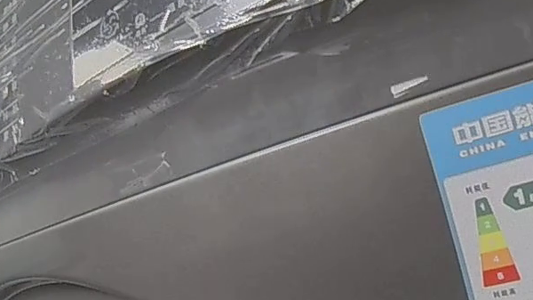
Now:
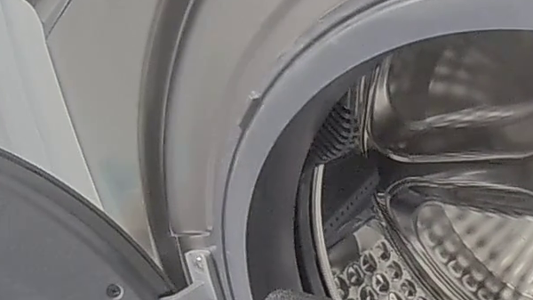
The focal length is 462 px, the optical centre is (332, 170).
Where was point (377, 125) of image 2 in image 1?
out of view
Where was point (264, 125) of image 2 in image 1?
out of view
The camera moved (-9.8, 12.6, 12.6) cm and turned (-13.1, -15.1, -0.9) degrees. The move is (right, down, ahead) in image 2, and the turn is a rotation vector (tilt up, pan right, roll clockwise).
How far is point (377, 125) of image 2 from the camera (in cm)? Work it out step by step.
Same point in image 1: out of view, so can't triangulate
Depth ~ 54.4 cm
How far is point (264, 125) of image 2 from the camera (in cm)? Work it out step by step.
Same point in image 1: out of view, so can't triangulate
Depth ~ 20.6 cm
